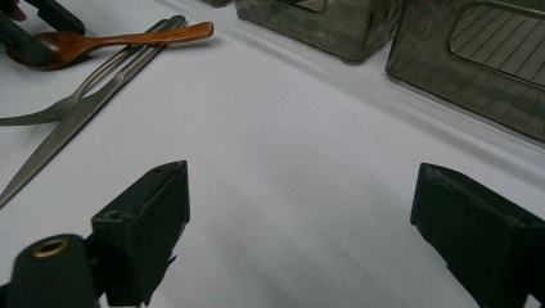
### Verify: the point at (221, 263) has smaller depth from the camera than the point at (366, 185). (yes/no)
Yes.

### What depth does the camera see the point at (472, 64) at?
0.158 meters.

### So how far away from us is the point at (14, 177) in this picture?
0.169 meters.

### How far is the point at (50, 193) from where the picture was taken?
0.161 meters.

### What's the distance to the point at (255, 204) from the camera position?
0.146 meters.

### From the camera, how far is the point at (454, 134)?
0.166 meters.

